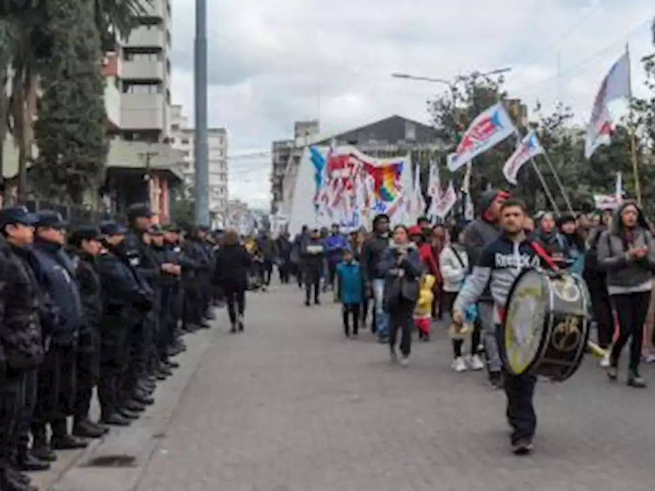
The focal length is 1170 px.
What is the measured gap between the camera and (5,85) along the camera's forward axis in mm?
50835

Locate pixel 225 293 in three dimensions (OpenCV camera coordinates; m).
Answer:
(-1.80, 0.85, 20.65)

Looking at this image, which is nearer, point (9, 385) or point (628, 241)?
point (9, 385)

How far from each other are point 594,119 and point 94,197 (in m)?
35.3

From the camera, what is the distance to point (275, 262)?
43261 millimetres

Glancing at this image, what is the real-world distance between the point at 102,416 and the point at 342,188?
62.9 feet

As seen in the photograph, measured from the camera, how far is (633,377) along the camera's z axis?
1186 cm

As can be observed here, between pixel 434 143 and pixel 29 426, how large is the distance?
48.4 metres

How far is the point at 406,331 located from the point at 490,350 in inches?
95.6

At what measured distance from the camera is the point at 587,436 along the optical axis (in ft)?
30.2

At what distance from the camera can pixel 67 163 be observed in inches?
1841

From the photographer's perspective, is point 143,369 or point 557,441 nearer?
point 557,441

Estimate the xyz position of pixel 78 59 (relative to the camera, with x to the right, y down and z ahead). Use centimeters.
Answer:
(-965, -722, 4508)

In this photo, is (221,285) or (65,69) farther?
(65,69)

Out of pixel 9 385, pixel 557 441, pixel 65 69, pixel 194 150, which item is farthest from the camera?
pixel 65 69

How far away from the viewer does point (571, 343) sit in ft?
27.1

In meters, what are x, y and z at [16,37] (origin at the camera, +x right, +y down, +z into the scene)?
(-11.85, -7.90, 44.30)

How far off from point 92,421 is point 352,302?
9185mm

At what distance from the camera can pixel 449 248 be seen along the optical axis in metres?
16.2

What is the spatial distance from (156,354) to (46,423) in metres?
4.65

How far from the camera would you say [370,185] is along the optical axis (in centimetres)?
2859

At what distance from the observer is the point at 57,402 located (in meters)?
9.01

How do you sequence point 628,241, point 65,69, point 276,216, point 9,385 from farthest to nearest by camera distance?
point 276,216 > point 65,69 > point 628,241 > point 9,385
